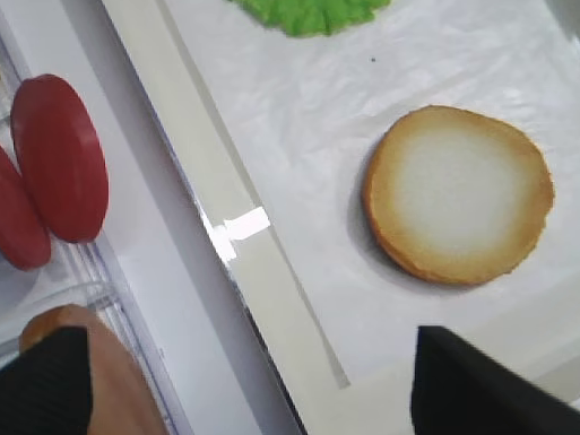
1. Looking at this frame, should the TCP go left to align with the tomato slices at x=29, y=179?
Yes.
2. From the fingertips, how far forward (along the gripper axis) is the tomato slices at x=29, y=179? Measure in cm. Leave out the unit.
17.5
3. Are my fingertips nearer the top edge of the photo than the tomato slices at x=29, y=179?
No.
